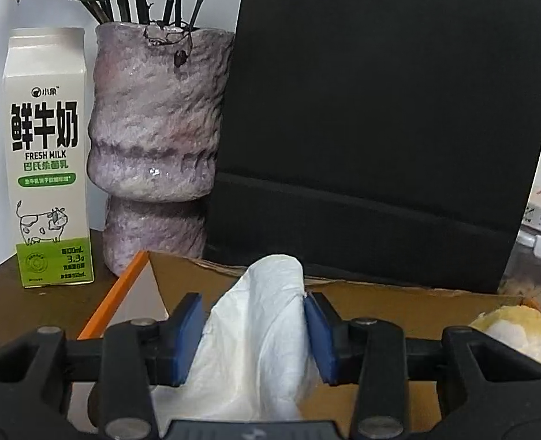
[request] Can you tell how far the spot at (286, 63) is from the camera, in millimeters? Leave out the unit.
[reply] 308
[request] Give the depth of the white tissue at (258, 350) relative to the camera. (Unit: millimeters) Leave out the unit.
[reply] 132
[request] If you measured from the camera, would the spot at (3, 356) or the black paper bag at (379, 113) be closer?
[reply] spot at (3, 356)
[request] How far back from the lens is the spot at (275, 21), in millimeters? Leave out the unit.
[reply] 299
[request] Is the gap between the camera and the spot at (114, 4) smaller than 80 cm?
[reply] yes
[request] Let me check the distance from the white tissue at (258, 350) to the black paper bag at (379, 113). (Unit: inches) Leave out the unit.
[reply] 9.0
